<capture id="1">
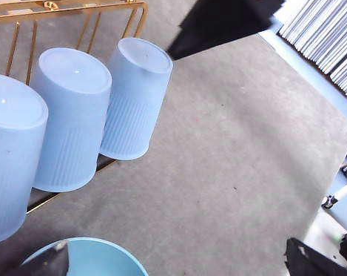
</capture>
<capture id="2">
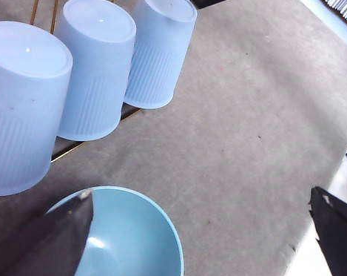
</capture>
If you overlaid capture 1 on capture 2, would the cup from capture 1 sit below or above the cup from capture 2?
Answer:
Below.
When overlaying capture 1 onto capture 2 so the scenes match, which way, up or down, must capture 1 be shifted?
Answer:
Up.
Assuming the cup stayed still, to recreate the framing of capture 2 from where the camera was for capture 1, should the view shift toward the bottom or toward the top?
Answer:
Toward the bottom.
